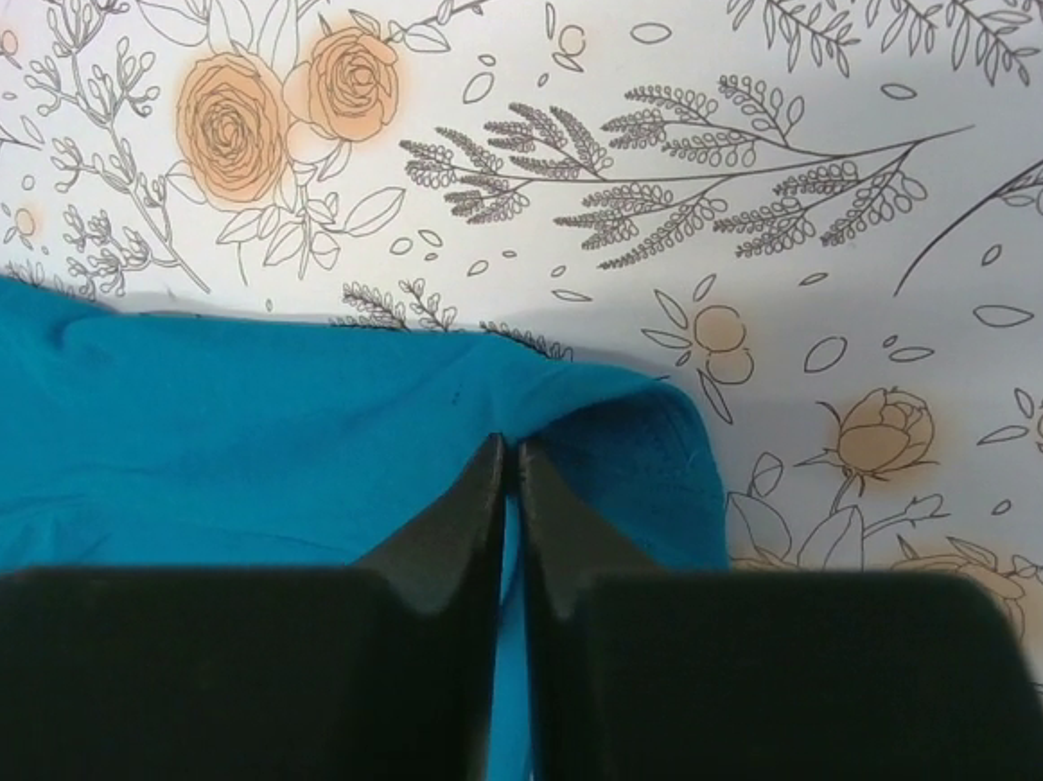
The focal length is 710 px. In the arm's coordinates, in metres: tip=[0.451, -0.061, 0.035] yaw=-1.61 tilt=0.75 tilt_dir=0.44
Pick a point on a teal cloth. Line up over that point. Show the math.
Teal cloth: at (112, 438)
Spot straight below the gripper: (549, 418)
Error right in the picture ≈ -0.145 m
Error up in the picture ≈ -0.023 m
Picture right, in the arm's axes = (cos(yaw), sin(yaw)) = (cos(-1.61), sin(-1.61)) = (-0.039, -0.999)
Picture up, in the arm's axes = (-sin(yaw), cos(yaw)) = (0.999, -0.039)
Move = error right · picture right + error up · picture up = -0.145 · (-0.039, -0.999) + (-0.023) · (0.999, -0.039) = (-0.017, 0.146) m
Target = tip + move = (0.451, -0.061) + (-0.017, 0.146) = (0.434, 0.085) m
Length of the move = √((-0.017)² + 0.146²) = 0.147 m
Lined up to begin with (within 0.02 m)? 0.147 ≥ 0.02, so no
